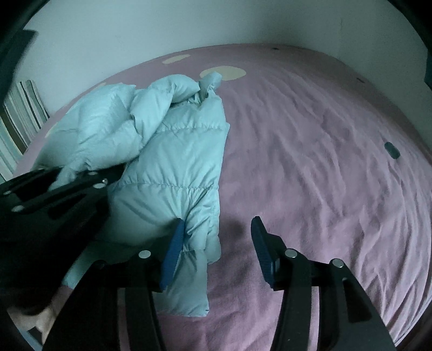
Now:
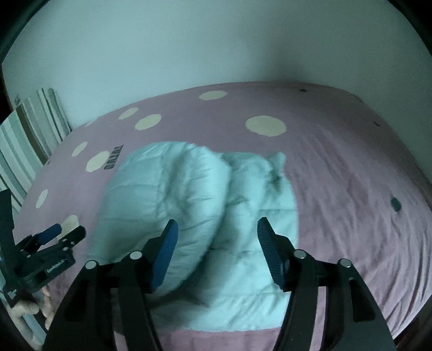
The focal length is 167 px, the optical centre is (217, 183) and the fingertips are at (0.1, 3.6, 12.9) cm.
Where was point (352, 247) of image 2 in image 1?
[334, 194]
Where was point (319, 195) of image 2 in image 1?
[280, 128]
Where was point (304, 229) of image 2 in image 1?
[253, 166]
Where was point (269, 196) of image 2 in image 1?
[185, 115]
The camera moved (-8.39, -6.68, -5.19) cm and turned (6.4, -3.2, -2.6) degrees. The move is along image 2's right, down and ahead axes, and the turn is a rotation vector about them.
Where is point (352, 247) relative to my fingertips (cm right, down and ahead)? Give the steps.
Same point in image 1: (334, 194)
Lens distortion: too large to triangulate
Depth: about 18.1 cm
Right of the camera: about 20.9 cm
Down from the camera: about 9.9 cm
Offset = (right, down, depth) - fingertips = (20.9, 9.9, 18.1) - (0.1, 3.6, 12.9) = (20.8, 6.3, 5.2) cm
Would the fingertips close on that exact spot? no
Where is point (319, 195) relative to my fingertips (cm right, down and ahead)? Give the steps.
Same point in image 1: (280, 128)
Lens distortion: too large to triangulate
Depth: about 25.3 cm
Right of the camera: about 17.9 cm
Down from the camera: about 2.0 cm
Offset = (right, down, depth) - fingertips = (17.9, 2.0, 25.3) - (0.1, 3.6, 12.9) = (17.8, -1.6, 12.4) cm
Would the fingertips close on that exact spot? no
